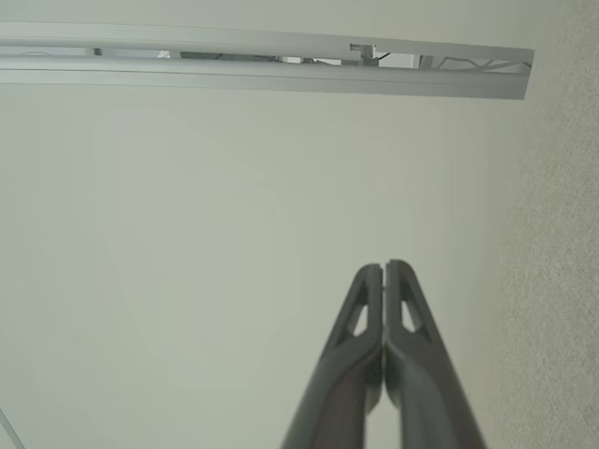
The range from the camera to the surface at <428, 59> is 61.5 centimeters.
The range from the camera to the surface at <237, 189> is 76.6 centimeters.
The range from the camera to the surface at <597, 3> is 22.5 centimeters.
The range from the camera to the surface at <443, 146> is 66.9 centimeters.
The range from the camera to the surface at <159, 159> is 75.9 centimeters.
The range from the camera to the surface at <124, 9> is 64.8 centimeters.
